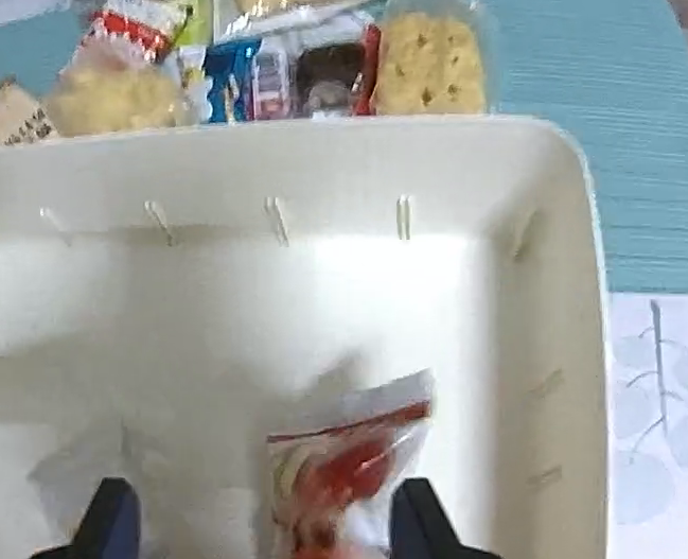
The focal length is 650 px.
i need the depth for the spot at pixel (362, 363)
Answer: Looks like 29.1 cm.
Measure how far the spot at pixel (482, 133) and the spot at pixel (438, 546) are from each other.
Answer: I get 18.1 cm.
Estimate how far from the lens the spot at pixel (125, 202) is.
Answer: Depth: 29.2 cm.
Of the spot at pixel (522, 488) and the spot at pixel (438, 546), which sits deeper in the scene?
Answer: The spot at pixel (522, 488) is farther.
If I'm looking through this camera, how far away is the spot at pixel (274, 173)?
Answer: The depth is 27.2 cm.
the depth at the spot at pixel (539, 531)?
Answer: 23.3 cm.
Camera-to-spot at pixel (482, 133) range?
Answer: Close to 24.1 cm.
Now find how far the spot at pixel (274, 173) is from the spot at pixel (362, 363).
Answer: It comes to 9.3 cm.
